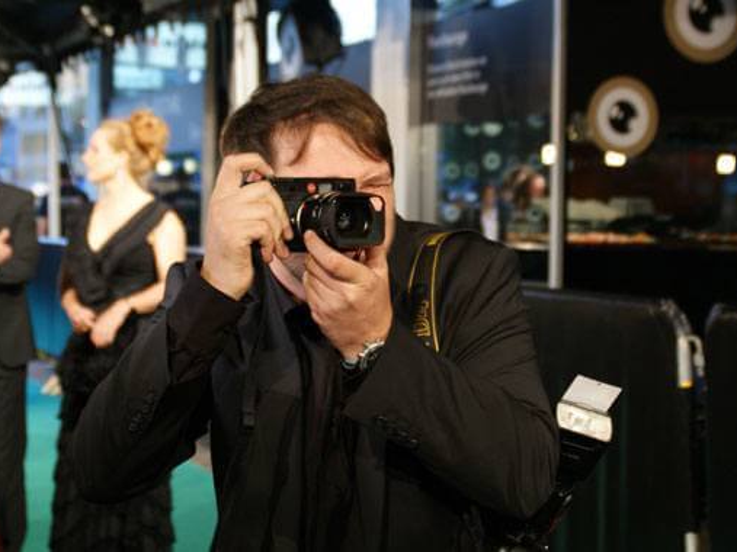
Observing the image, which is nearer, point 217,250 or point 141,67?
point 217,250

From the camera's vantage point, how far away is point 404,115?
637 centimetres

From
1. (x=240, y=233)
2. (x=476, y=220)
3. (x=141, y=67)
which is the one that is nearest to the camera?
(x=240, y=233)

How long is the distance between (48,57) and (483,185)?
6.66 m

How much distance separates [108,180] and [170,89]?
553 centimetres

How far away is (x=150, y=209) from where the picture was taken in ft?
11.8

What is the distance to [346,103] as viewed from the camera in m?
1.39

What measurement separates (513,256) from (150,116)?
8.49 feet

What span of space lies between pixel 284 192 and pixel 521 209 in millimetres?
4608

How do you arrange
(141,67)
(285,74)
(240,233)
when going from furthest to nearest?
(141,67) → (285,74) → (240,233)

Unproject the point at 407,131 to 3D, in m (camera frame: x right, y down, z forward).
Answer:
(0.24, -0.90, 6.38)

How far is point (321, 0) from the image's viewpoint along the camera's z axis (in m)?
6.87

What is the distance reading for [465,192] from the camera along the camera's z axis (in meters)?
6.12

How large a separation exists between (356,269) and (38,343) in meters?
8.80

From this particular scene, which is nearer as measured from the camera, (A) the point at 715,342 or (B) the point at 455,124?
(A) the point at 715,342

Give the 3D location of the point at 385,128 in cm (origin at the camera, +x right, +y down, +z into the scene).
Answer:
(2, -20, 142)

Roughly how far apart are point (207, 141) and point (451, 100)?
272 centimetres

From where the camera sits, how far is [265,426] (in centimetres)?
132

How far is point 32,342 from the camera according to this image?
395 cm

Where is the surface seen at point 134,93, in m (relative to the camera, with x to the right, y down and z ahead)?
(-2.25, -1.75, 9.83)

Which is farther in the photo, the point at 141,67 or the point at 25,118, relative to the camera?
the point at 25,118

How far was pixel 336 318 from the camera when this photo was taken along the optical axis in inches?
46.8

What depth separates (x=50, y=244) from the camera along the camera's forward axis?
944 cm
